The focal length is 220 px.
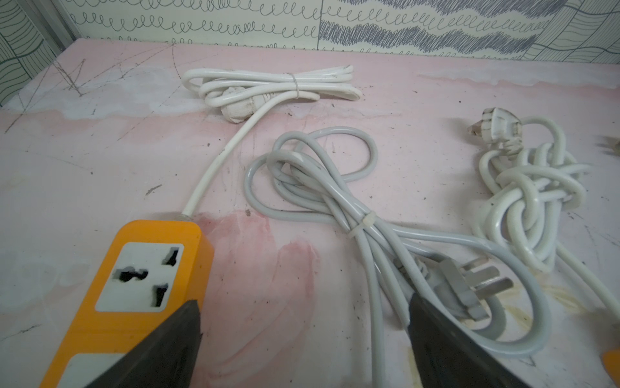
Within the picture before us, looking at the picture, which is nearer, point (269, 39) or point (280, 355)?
point (280, 355)

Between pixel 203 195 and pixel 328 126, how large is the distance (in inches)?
5.53

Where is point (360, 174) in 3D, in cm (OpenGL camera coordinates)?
(4.9, 1.2, -19.6)

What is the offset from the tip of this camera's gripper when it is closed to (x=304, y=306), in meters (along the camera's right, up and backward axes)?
(-0.001, -0.020, -0.045)

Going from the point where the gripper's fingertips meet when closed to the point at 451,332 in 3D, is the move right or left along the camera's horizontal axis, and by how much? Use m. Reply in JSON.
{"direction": "right", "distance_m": 0.049}

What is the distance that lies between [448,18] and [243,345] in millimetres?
483

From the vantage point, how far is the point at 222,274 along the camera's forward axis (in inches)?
5.81

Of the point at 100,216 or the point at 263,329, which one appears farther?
the point at 100,216

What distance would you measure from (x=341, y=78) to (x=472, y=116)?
175mm

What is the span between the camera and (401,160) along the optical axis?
0.216m

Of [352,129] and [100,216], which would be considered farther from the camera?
[352,129]

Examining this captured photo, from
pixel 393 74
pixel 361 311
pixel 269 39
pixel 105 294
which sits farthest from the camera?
pixel 269 39

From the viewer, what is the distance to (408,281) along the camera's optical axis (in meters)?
0.138

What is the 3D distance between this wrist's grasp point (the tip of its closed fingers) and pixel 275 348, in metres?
0.051

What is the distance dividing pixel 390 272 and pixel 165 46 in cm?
38.7

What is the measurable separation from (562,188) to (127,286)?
29.5cm

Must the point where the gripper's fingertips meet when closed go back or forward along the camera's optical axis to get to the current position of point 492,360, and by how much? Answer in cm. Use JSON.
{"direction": "back", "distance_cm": 3.2}

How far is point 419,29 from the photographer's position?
35.4cm

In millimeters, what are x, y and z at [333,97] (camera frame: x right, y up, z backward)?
(35, 106, -268)

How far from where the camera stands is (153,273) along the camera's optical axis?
0.118 metres

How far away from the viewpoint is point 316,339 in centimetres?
13.0

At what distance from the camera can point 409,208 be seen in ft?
0.608

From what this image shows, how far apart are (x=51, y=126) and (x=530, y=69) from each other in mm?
648

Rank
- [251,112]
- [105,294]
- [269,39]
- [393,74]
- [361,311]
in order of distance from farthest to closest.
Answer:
[269,39] → [393,74] → [251,112] → [361,311] → [105,294]

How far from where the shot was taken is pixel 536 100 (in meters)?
0.305

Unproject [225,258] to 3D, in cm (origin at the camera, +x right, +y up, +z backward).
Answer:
(-5.6, -4.6, -15.4)

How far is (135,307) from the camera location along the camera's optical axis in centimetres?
10.7
